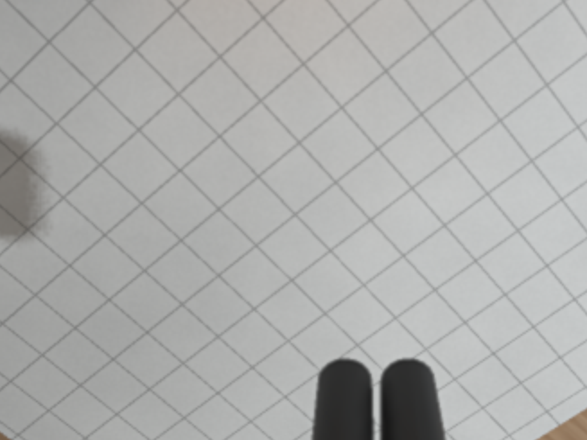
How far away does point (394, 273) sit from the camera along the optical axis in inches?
6.02

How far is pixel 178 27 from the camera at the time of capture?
5.29 inches

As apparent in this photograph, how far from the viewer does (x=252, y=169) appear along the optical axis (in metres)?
0.14

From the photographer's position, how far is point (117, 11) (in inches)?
5.28

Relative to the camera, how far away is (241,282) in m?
0.16

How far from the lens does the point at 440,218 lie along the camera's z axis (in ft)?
0.48
